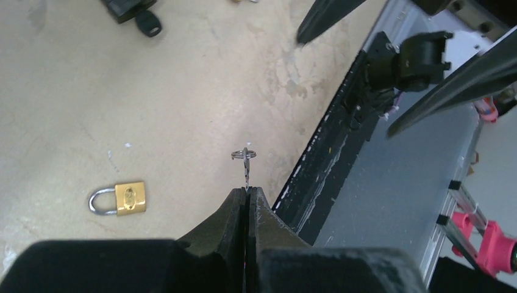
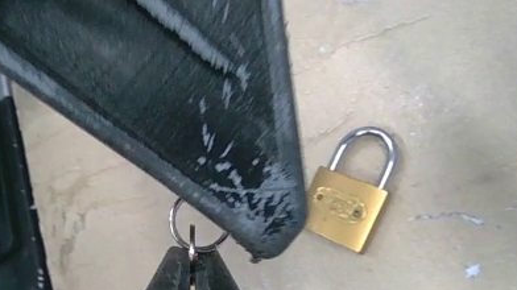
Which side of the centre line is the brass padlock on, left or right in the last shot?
Right
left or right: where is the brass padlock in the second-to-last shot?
Left
